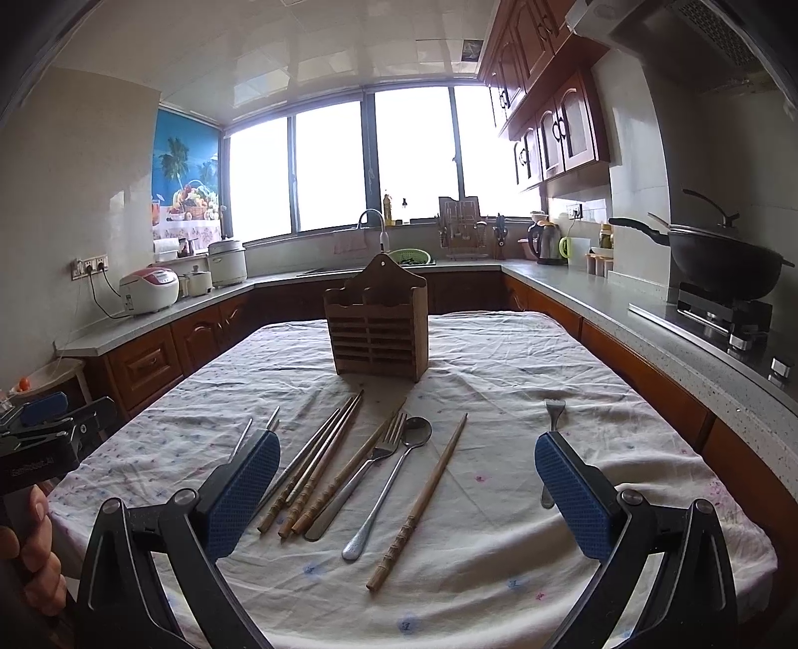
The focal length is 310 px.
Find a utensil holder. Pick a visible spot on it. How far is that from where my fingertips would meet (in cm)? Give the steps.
Where the fingertips would meet: at (407, 427), depth ≈ 12.9 cm
Utensil holder: at (378, 327), depth ≈ 44.7 cm
Ahead = object depth - fingertip depth = 44.7 - 12.9 = 31.8 cm
Right of the fingertips ≈ -4.1 cm
Down from the fingertips ≈ -5.9 cm
Straight-line distance = √(ahead² + right² + down²) = √(31.8² + (-4.1)² + (-5.9)²) = 32.6 cm
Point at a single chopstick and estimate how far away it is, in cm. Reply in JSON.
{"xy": [422, 499], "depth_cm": 23.4}
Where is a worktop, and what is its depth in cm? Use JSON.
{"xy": [499, 574], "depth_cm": 15.4}
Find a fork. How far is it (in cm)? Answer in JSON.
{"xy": [372, 462], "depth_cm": 28.7}
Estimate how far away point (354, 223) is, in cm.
223.6
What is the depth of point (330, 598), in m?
0.147
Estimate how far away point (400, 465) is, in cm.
28.2
